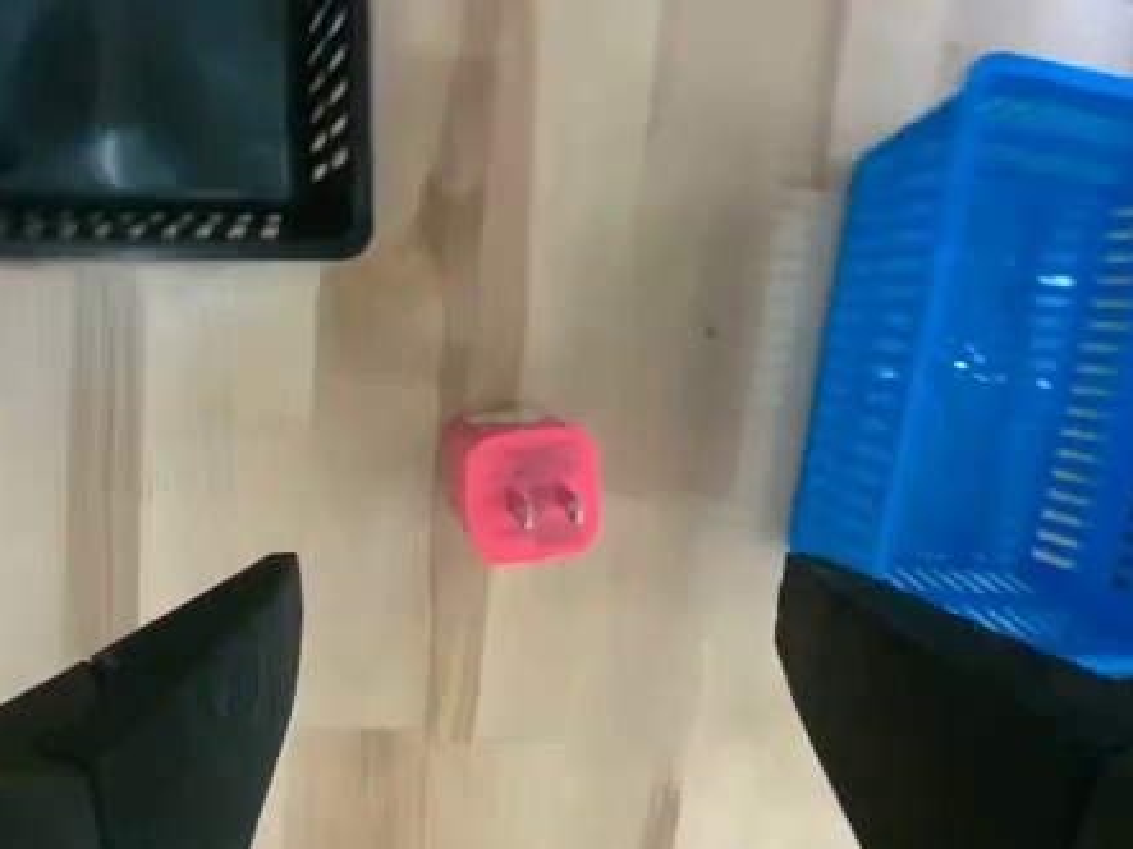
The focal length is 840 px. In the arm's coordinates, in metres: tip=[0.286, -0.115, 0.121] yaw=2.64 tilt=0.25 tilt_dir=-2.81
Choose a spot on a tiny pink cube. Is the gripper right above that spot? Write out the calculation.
Tiny pink cube: at (523, 487)
Spot straight below the gripper: (444, 451)
Offset right in the picture: about 0.017 m
Offset up in the picture: about -0.007 m
Picture right, in the arm's axes = (cos(yaw), sin(yaw)) = (cos(2.64), sin(2.64)) = (-0.877, 0.481)
Picture up, in the arm's axes = (-sin(yaw), cos(yaw)) = (-0.481, -0.877)
Move = offset right * picture right + offset up * picture up = 0.017 * (-0.877, 0.481) + (-0.007) * (-0.481, -0.877) = (-0.012, 0.014) m
Target = tip + move = (0.286, -0.115) + (-0.012, 0.014) = (0.274, -0.101) m
Distance to move = sqrt((-0.012)^2 + 0.014^2) = 0.018 m
Lined up (within 0.02 m)? 0.018 < 0.02, so yes
